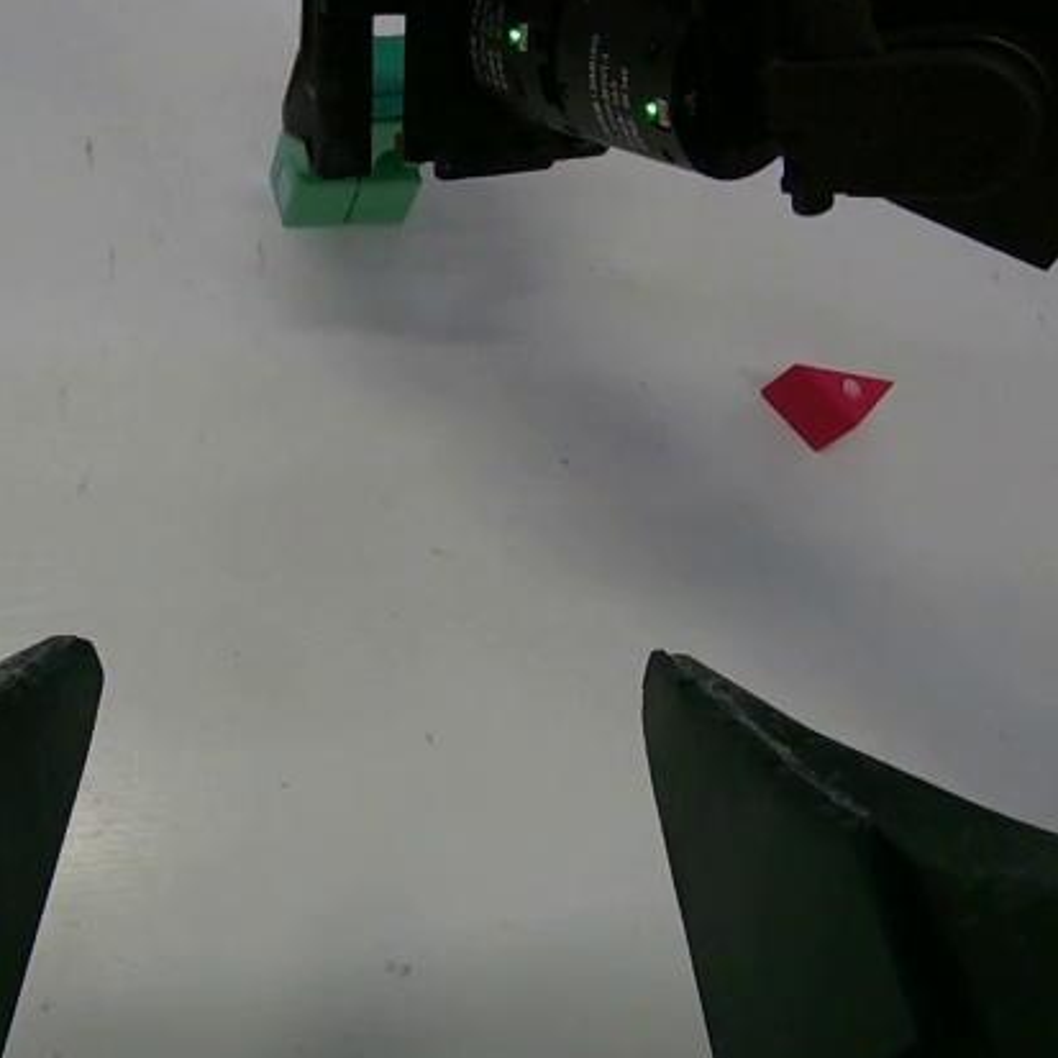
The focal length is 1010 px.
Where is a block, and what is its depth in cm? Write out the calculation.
Pixel: (823, 403)
Endpoints: (799, 364), (859, 423)
Span in pixels = sqrt((859 - 799)^2 + (423 - 364)^2) = 84 px
True span ≈ 4.0 cm
Depth = focal length * true span / span in pixels = 1010 * 4.0 / 84 = 48.1 cm
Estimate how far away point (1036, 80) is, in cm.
19.8
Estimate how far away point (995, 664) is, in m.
0.485
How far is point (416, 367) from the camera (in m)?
0.447
